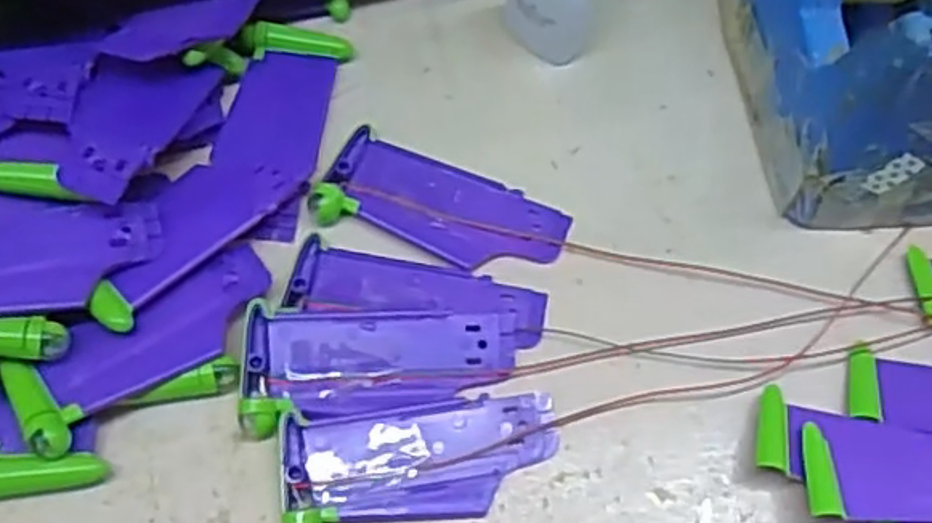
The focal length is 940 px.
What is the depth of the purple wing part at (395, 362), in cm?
31.3
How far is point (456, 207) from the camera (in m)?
0.34
